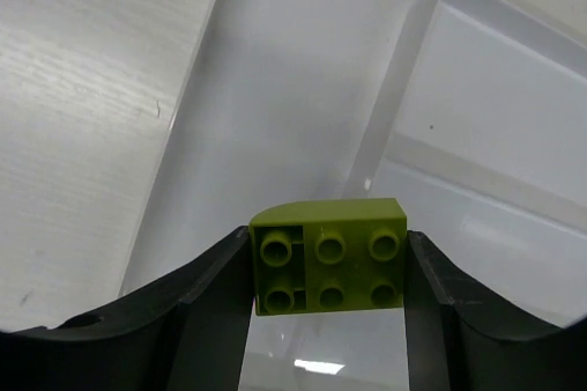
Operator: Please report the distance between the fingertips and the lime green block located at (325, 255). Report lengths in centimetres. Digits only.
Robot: 1.2
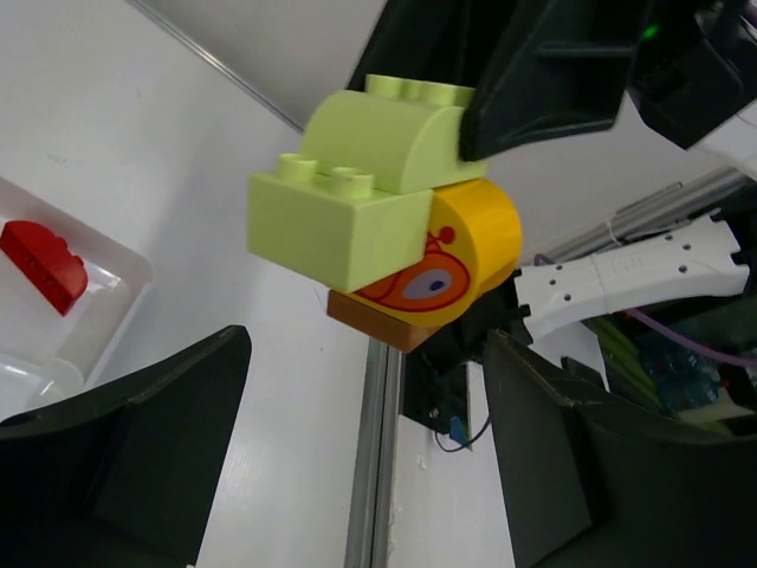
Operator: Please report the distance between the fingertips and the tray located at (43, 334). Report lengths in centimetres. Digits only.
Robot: 26.9
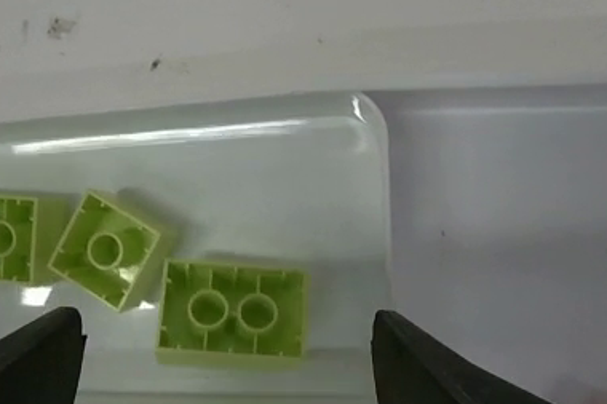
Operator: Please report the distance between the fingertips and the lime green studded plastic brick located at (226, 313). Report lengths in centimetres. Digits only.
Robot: 5.7
